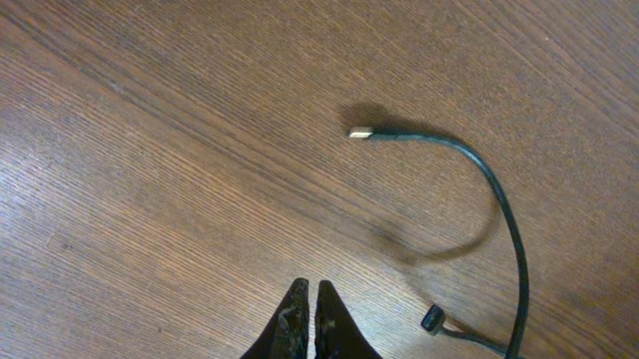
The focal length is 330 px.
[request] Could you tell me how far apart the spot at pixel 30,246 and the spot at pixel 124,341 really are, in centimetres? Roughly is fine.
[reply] That's roughly 8 cm.
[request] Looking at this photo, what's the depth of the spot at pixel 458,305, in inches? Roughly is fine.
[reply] It's about 9 in away.
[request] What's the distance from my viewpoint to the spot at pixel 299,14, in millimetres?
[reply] It's 201 mm away.
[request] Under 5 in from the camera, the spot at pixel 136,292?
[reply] no
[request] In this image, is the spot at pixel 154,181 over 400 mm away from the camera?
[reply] no
